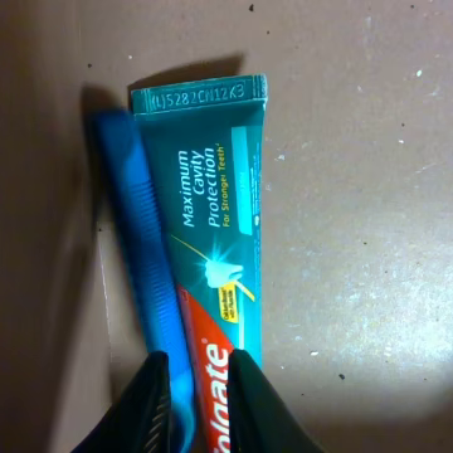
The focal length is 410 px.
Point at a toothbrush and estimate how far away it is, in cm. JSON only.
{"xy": [116, 132], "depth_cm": 10.8}
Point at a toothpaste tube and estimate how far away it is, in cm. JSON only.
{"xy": [199, 117], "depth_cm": 10.6}
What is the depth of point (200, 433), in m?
0.135
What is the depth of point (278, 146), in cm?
11.6
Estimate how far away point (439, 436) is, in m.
0.152
